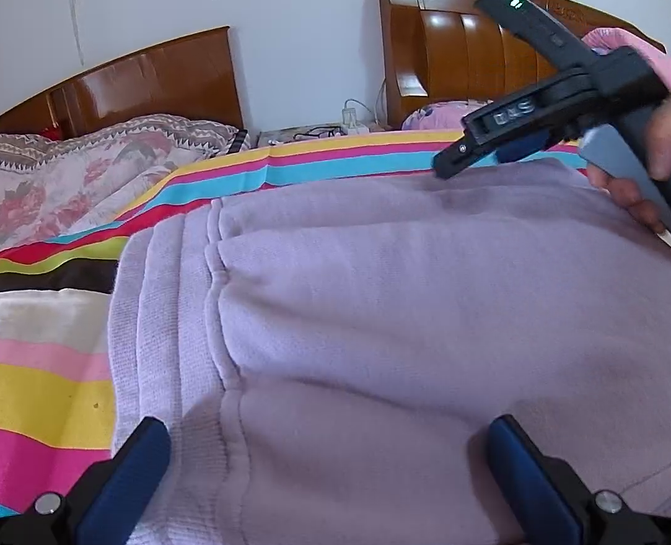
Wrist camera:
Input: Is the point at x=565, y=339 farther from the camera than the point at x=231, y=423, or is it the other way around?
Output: I think the point at x=565, y=339.
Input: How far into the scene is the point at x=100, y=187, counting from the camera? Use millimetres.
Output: 887 mm.
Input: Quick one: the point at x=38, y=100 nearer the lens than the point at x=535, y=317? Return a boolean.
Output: False
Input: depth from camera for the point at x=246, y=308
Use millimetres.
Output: 124 mm from the camera.
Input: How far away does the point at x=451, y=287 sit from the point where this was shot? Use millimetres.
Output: 137 mm, roughly.
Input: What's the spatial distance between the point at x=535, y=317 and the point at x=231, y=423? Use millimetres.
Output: Around 110 mm.
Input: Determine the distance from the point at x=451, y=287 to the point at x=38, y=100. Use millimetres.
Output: roughly 1877 mm
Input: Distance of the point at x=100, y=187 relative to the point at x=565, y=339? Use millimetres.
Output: I get 1085 mm.
